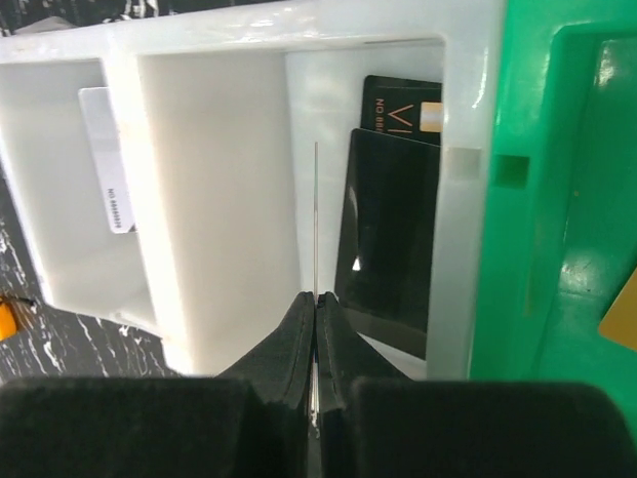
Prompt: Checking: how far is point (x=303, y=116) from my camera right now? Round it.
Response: 8 inches

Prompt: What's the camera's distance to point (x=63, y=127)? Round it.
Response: 9 inches

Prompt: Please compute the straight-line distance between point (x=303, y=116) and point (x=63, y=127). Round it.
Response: 5 inches

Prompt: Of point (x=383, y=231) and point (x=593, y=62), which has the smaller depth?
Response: Point (x=593, y=62)

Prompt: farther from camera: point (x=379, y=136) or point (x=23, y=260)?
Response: Point (x=23, y=260)

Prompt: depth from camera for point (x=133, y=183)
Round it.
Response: 7 inches

